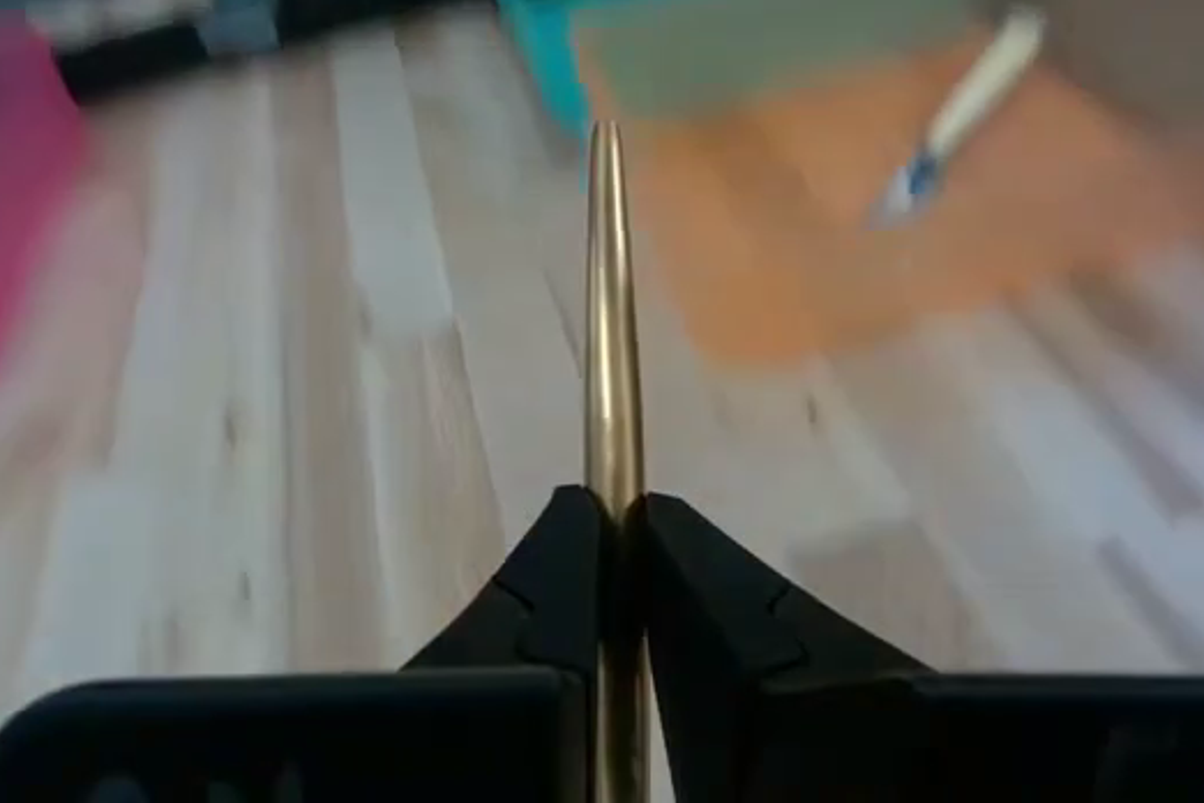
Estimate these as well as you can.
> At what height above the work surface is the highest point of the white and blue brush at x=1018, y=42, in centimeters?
2.0 cm
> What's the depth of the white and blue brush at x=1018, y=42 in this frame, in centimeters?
36.6 cm
